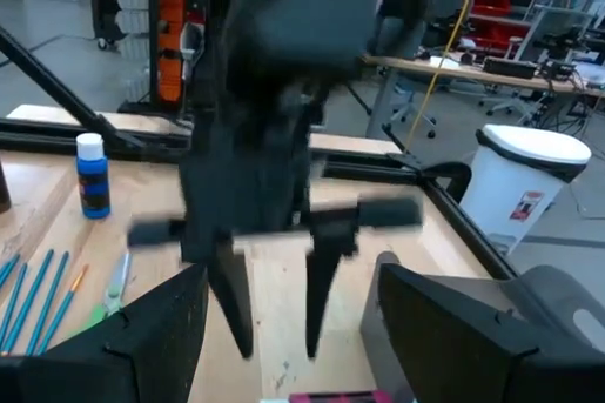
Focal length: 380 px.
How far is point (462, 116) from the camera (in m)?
3.882
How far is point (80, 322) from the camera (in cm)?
33.6
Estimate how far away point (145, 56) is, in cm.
257.2
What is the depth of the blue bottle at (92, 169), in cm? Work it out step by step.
Physical size ≈ 10.0 cm
Edge pixels: (90, 133), (95, 217)
Size in the image = √((95 - 90)² + (217 - 133)²) = 84 px
Depth = focal length × physical size / size in the image = 380 × 10.0 / 84 = 45.2 cm
